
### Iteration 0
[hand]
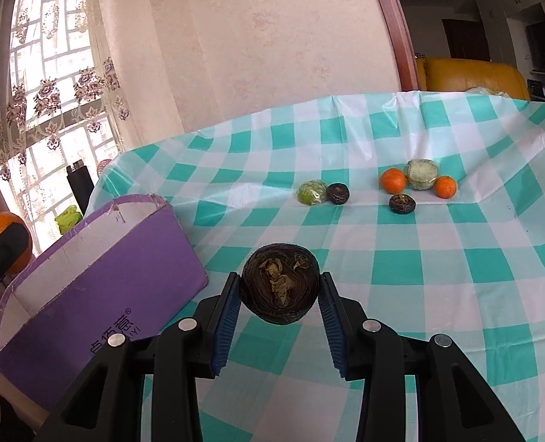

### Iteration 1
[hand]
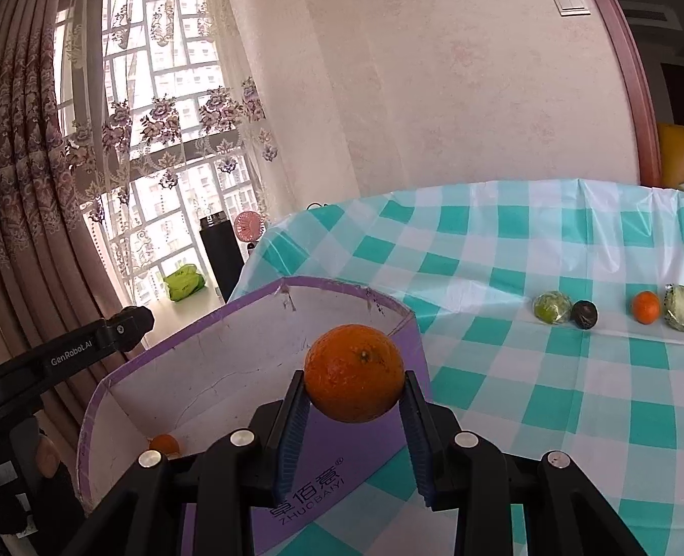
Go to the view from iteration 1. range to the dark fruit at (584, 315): 30.5 cm.
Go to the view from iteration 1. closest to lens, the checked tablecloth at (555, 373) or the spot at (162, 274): The checked tablecloth at (555, 373).
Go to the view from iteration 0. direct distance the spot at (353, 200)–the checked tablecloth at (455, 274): 22.0 cm.
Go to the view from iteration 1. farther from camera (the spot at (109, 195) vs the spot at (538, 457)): The spot at (109, 195).
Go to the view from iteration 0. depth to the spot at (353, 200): 38.9 cm.
